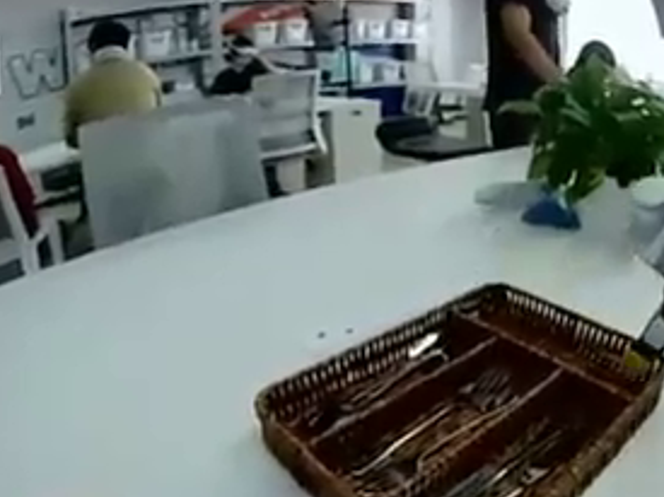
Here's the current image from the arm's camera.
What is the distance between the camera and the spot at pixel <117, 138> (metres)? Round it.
1.13 metres from the camera.

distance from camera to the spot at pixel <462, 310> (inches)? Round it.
23 inches, roughly.

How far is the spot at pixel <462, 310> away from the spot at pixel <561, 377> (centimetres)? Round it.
About 17 centimetres, straight-line.

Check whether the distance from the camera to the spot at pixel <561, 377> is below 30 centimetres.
no

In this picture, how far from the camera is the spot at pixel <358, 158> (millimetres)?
Estimated at 3198 millimetres.

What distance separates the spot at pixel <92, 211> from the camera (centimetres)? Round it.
Approximately 111 centimetres.

